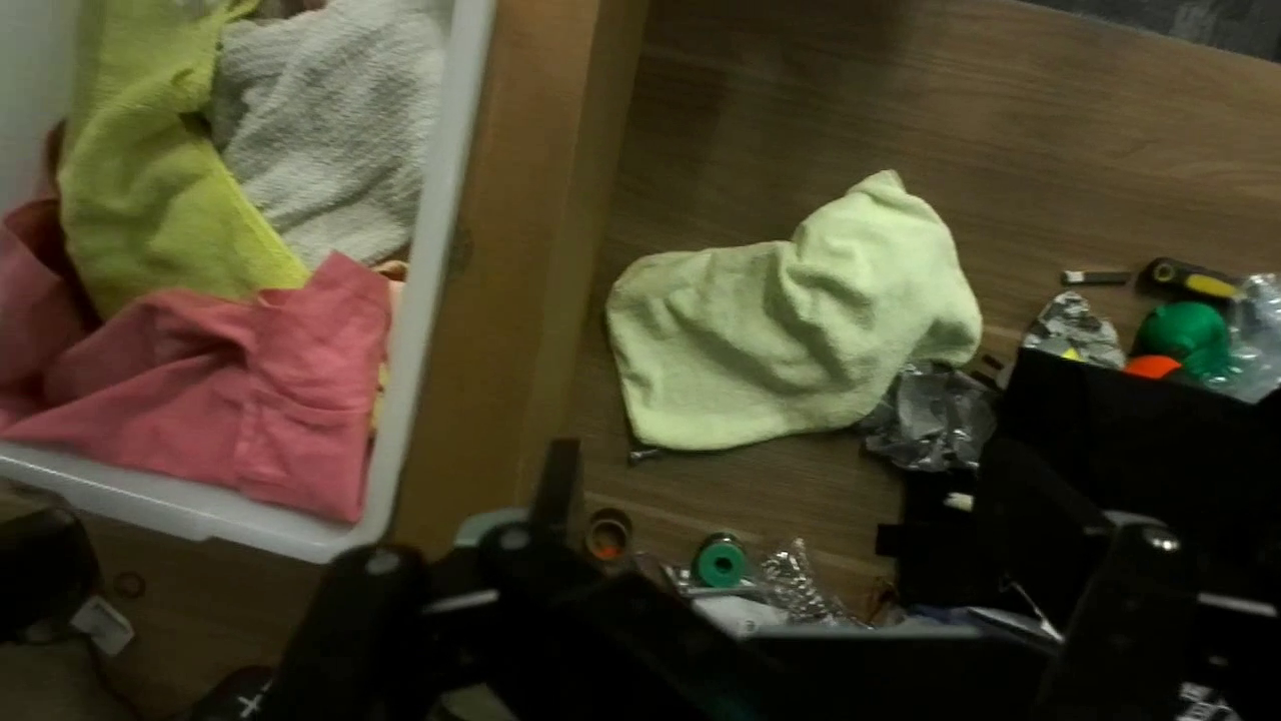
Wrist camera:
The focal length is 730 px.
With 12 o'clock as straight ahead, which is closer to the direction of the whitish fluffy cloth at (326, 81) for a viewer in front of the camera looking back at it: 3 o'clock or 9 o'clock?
3 o'clock

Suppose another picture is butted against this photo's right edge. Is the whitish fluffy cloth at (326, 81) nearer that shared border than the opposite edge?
no

